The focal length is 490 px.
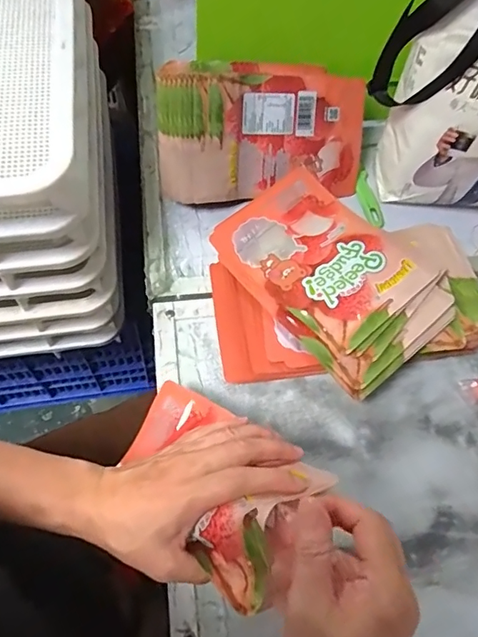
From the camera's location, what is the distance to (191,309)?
604 mm

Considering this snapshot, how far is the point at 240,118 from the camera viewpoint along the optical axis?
61.4 cm

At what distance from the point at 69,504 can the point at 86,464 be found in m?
0.04

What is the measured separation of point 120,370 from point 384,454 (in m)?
0.68

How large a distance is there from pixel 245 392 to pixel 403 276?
220 millimetres

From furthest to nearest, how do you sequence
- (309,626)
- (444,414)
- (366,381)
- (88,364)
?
(88,364), (444,414), (366,381), (309,626)

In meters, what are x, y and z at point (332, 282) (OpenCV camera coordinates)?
(0.106, -0.042, 0.559)

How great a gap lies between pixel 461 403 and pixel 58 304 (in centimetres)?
51.7

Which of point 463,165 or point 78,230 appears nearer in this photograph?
point 78,230

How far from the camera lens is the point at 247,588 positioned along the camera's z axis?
342mm

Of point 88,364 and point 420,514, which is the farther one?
point 88,364

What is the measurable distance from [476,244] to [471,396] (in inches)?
8.73

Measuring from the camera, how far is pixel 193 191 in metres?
0.62

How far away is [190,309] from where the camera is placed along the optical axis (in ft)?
1.98

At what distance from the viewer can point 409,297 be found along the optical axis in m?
0.54

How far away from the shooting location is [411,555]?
503 mm

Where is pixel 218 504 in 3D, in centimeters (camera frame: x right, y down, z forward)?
(-1.4, 13.1, 35.0)

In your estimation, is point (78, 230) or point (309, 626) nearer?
point (309, 626)

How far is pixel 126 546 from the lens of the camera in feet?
1.16

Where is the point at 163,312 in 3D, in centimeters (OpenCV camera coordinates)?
(-9.4, -0.8, 59.8)

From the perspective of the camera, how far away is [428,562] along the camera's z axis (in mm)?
497

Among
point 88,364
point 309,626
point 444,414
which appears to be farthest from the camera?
point 88,364

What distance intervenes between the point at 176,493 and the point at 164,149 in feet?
1.46
